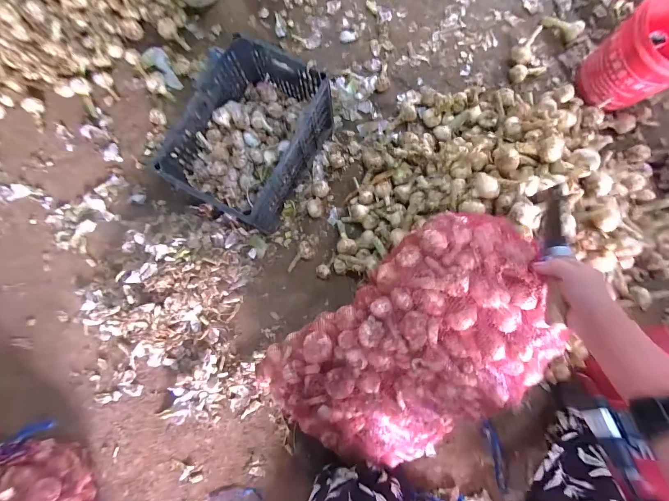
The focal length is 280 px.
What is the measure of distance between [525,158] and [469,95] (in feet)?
0.945

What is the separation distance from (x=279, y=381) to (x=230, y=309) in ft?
0.990

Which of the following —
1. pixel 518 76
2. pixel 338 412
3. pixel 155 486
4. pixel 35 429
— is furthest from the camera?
pixel 518 76

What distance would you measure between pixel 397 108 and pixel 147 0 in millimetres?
847

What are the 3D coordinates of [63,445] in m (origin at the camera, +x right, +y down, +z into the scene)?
(-0.705, 0.507, 0.738)

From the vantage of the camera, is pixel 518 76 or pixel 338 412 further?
pixel 518 76

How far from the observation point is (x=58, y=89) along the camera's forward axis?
34.48 inches

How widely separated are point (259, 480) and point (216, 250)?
0.664m

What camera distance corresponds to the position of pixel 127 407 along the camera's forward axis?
829 mm

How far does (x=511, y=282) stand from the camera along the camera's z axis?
48.7cm

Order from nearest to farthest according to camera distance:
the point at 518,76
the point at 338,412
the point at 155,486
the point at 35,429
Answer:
1. the point at 338,412
2. the point at 35,429
3. the point at 155,486
4. the point at 518,76

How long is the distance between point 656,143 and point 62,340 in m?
1.913

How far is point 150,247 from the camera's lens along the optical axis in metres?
0.792

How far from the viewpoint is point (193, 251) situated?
0.825 meters

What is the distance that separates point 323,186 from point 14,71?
97.4cm

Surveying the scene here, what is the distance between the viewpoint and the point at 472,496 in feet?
2.615

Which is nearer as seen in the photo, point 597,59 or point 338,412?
point 338,412

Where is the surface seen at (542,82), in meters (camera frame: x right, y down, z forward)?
(0.658, -0.533, 0.897)

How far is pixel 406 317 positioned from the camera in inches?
22.16

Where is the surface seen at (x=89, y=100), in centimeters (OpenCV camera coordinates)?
(-76.3, -46.9, 88.5)

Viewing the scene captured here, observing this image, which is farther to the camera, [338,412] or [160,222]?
[160,222]

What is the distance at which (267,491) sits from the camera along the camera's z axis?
79.1 cm

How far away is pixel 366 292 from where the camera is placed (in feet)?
2.110
